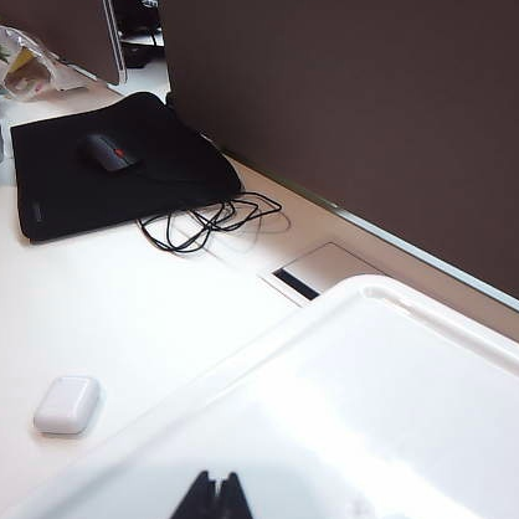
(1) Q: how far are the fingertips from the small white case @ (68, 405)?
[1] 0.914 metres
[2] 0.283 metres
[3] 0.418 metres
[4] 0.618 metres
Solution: 3
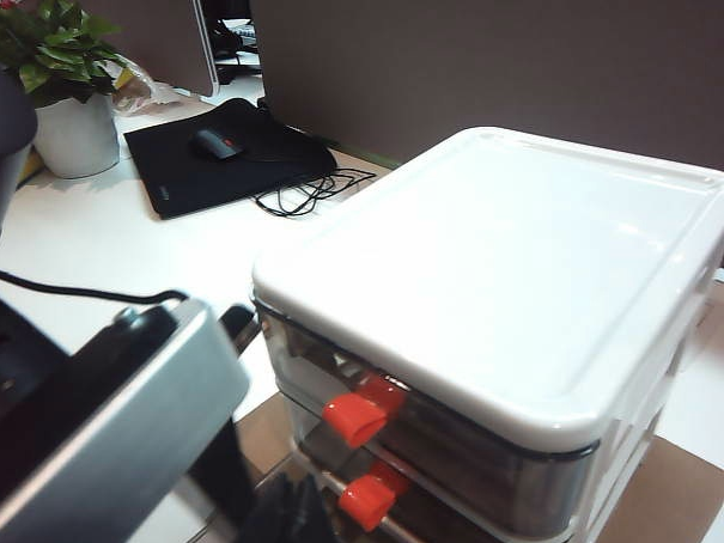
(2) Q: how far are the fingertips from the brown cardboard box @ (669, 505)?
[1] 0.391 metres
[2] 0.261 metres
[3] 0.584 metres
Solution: 2
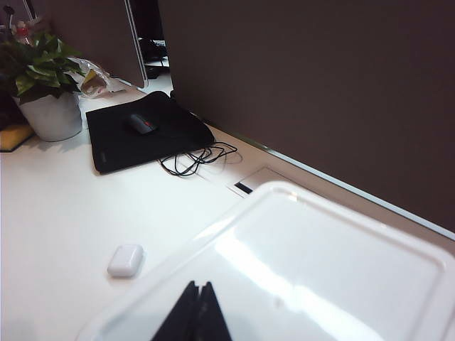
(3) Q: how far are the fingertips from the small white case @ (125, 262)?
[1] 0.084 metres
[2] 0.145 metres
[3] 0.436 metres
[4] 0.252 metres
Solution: 3
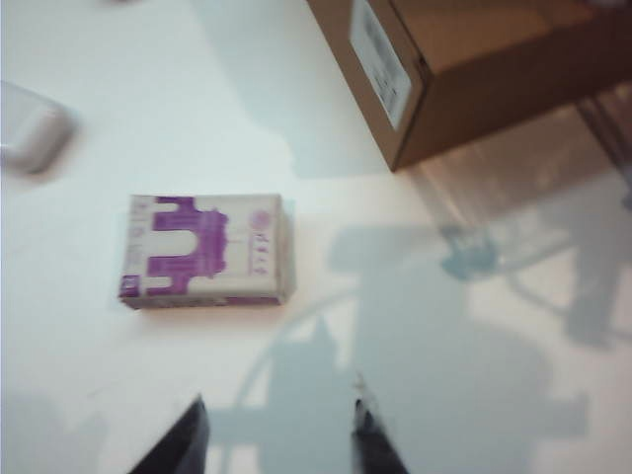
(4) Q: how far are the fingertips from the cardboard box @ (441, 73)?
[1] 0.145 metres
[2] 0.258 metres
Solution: 1
